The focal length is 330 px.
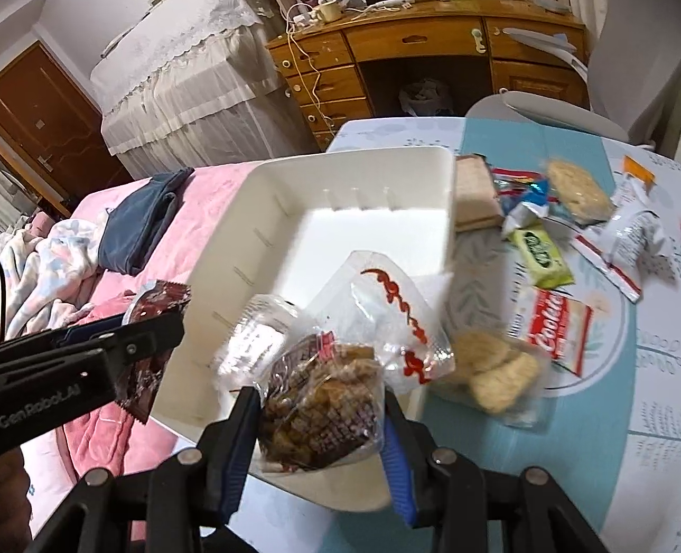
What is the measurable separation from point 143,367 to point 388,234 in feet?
0.937

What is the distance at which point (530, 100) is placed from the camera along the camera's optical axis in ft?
1.329

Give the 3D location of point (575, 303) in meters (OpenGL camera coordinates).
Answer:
(0.216, -0.018, -0.239)

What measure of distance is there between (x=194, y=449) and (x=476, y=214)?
13.10 inches

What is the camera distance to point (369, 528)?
202 mm

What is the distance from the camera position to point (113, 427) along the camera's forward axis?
1.552ft

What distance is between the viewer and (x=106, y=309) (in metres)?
0.609

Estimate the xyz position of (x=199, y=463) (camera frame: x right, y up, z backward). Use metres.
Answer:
(-0.036, -0.048, -0.067)

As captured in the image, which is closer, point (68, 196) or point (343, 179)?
point (343, 179)

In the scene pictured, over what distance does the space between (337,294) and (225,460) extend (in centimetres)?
9.3

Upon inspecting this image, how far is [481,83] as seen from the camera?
1250mm

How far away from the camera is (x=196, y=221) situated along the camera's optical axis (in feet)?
2.548

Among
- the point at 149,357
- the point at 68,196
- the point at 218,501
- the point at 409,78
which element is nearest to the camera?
the point at 218,501

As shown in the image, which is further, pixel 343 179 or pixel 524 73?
pixel 524 73

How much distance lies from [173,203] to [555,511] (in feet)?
3.237

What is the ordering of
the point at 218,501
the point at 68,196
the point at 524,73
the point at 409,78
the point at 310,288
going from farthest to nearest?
the point at 68,196, the point at 409,78, the point at 524,73, the point at 310,288, the point at 218,501

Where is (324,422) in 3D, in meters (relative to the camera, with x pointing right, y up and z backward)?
(-0.005, -0.048, -0.098)

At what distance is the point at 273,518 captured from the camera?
22.5 centimetres

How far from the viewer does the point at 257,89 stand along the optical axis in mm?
1213

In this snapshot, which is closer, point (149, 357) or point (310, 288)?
point (149, 357)

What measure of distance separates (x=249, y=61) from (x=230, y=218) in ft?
3.953

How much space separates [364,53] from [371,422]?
125.1 cm

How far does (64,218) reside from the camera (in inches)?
71.44
